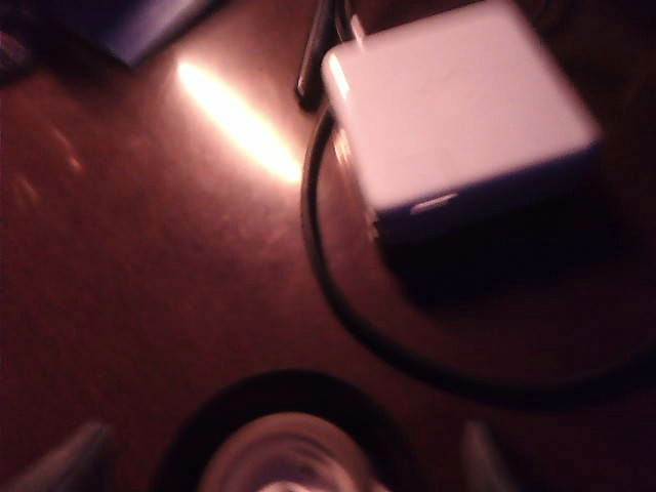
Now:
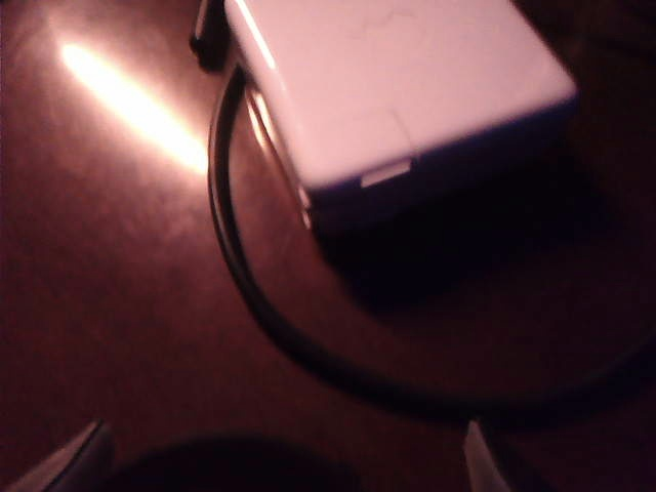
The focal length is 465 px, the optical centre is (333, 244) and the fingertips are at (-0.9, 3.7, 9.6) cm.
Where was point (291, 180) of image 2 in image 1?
[363, 201]
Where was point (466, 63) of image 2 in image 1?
[507, 115]
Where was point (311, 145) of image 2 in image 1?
[377, 176]
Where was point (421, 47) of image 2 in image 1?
[472, 101]
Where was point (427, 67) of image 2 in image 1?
[475, 117]
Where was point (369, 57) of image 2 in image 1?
[428, 109]
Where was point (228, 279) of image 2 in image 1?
[311, 274]
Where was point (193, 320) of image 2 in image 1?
[285, 303]
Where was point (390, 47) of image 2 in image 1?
[446, 101]
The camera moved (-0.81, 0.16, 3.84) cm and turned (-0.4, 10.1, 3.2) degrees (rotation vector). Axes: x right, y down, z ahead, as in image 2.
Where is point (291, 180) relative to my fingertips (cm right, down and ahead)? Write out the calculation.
In image 1: (363, 201)
Lens distortion: small
Corrected for the turn = (363, 201) rotated by (0.4, -10.1, -3.2) degrees = (278, 198)
Shift in y = 198 - 180 = 18 px
Pixels from centre = 198 - 244 = -46 px
Depth = (focal length * move down - pixels from centre * move ahead) / shift = (465 * 0.16 - (-46) * 3.84) / 18 = (74.4 - (-176.64)) / 18 = 251.04 / 18 = 13.9 cm
Right of the camera = (x - centre x) * depth / focal length = (291 - 333) * 13.9 / 465 = -1.3 cm
Down from the camera = (y - centre y) * depth / focal length = (180 - 244) * 13.9 / 465 = -1.9 cm
Offset = (right, down, depth) - fingertips = (-1.3, -1.9, 13.9) - (-0.9, 3.7, 9.6) = (-0.4, -5.6, 4.3) cm
Would the fingertips close on that exact spot? no
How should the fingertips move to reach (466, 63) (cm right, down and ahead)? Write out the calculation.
In image 1: (507, 115)
Lens distortion: small
Corrected for the turn = (507, 115) rotated by (0.4, -10.1, -3.2) degrees = (412, 111)
Shift in x = 412 - 466 = -54 px
Pixels from centre = 412 - 333 = 79 px
Depth = (focal length * move right - pixels from centre * move ahead) / shift = (465 * (-0.81) - 79 * 3.84) / (-54) = (-376.65 - 303.36) / (-54) = -680.01 / (-54) = 12.6 cm
Right of the camera = (x - centre x) * depth / focal length = (466 - 333) * 12.6 / 465 = 3.6 cm
Down from the camera = (y - centre y) * depth / focal length = (63 - 244) * 12.6 / 465 = -4.9 cm
Offset = (right, down, depth) - fingertips = (3.6, -4.9, 12.6) - (-0.9, 3.7, 9.6) = (4.5, -8.6, 3.0) cm
Would the fingertips close on that exact spot? no
